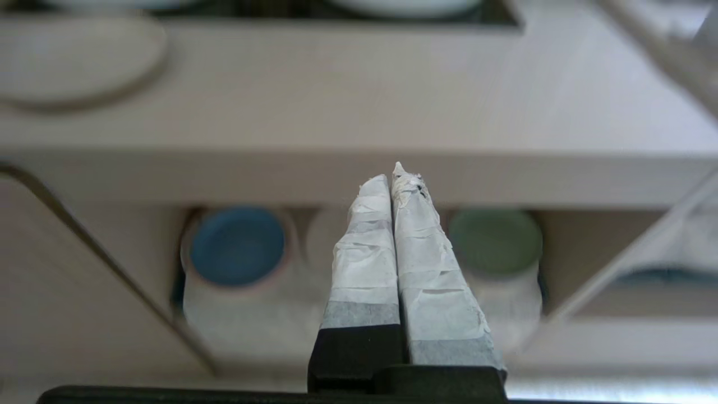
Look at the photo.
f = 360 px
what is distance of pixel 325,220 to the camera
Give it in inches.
32.9 inches
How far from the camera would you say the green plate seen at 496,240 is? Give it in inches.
31.4 inches
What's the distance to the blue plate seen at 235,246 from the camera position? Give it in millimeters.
771 millimeters
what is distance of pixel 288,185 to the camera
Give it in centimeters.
40.7 centimeters
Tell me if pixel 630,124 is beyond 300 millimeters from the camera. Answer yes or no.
Yes
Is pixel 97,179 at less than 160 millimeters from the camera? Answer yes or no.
No
